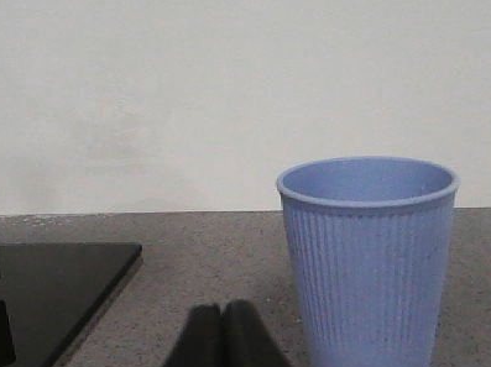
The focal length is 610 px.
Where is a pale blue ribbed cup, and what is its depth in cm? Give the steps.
Pixel: (367, 220)
Opposite edges: (293, 271), (440, 292)
Size in the image = sqrt((440 - 293)^2 + (292 - 271)^2) = 148 px
Physical size: about 6.5 cm
Distance = focal length * physical size / size in the image = 610 * 6.5 / 148 = 26.8 cm
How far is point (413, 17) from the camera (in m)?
0.511
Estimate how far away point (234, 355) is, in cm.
9.0
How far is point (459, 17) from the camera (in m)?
0.505
